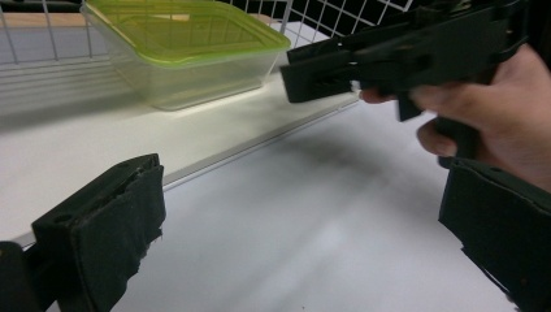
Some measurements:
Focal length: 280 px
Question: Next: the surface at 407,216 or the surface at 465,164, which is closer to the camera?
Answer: the surface at 465,164

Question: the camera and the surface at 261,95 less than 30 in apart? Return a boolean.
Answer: true

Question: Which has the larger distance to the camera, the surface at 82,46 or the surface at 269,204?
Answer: the surface at 82,46

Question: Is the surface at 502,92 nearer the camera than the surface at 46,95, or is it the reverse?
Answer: the surface at 502,92

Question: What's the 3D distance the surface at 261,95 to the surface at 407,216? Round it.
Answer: 7 in

